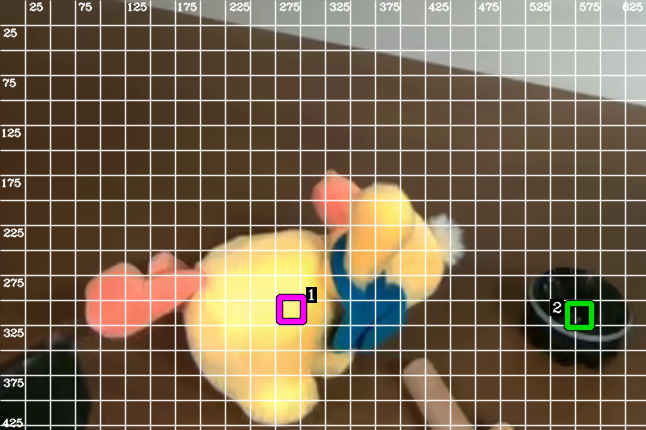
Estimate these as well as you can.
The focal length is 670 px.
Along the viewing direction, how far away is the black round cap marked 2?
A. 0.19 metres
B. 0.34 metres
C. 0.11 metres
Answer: B
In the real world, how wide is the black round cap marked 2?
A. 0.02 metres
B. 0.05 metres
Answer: B
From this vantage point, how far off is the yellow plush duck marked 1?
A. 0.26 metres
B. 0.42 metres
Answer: A
